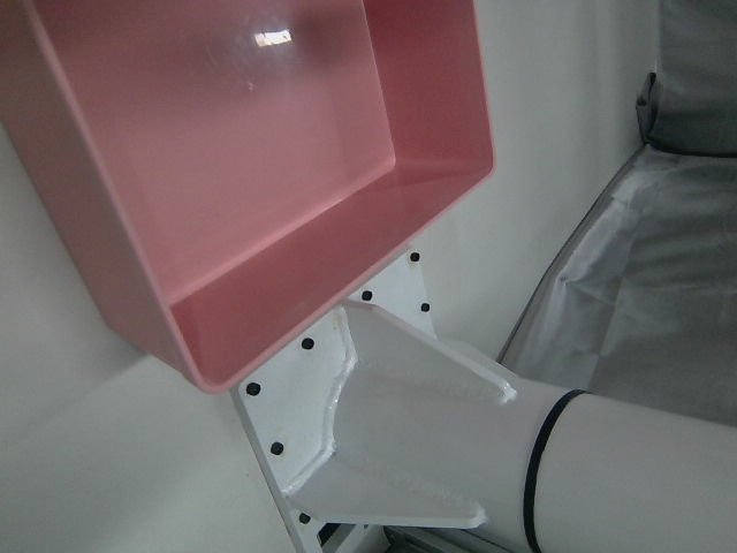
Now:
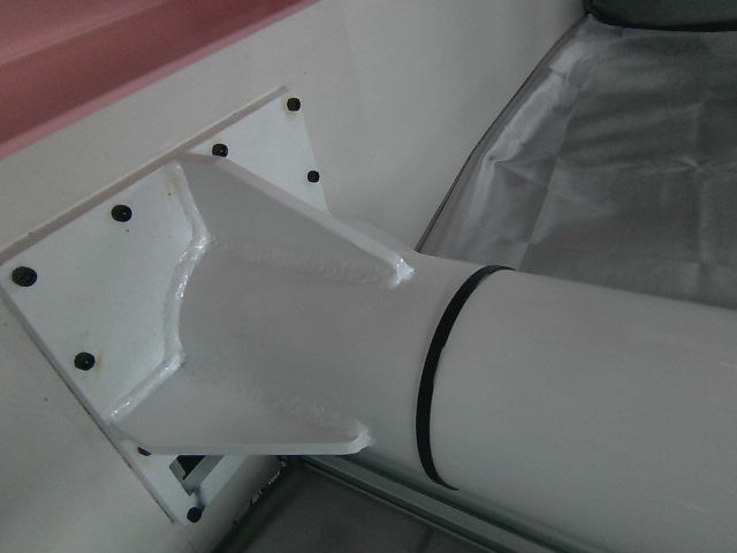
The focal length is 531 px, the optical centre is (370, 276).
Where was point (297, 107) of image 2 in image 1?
[417, 259]
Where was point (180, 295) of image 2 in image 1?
[335, 400]
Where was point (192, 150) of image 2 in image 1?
[350, 296]
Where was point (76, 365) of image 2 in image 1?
[271, 451]
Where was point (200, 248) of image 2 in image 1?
[351, 365]
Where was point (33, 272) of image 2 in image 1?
[258, 386]
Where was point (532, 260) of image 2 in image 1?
[603, 371]
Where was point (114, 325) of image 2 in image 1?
[295, 422]
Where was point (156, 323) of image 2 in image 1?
[319, 421]
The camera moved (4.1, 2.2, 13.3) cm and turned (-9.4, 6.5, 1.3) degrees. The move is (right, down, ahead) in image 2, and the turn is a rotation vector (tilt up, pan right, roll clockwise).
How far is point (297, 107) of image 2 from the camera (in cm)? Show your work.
Same point in image 1: (417, 259)
Lens distortion: small
Without the rotation = (417, 259) rotated by (9.4, -6.5, -1.3) degrees = (355, 170)
Shift in y = 170 - 107 = 63 px
Pixels from centre = 170 - 276 = -106 px
Depth = (focal length × move down - pixels from centre × move ahead) / shift = (531 × 2.2 - (-106) × 13.3) / 63 = (1168.2 - (-1409.8)) / 63 = 2578 / 63 = 40.9 cm
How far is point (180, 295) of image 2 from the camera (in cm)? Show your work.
Same point in image 1: (335, 400)
Lens distortion: small
Without the rotation = (335, 400) rotated by (9.4, -6.5, -1.3) degrees = (277, 313)
Shift in x = 277 - 180 = 97 px
Pixels from centre = 277 - 370 = -93 px
Depth = (focal length × move right - pixels from centre × move ahead) / shift = (531 × 4.1 - (-93) × 13.3) / 97 = (2177.1 - (-1236.9)) / 97 = 3414 / 97 = 35.2 cm
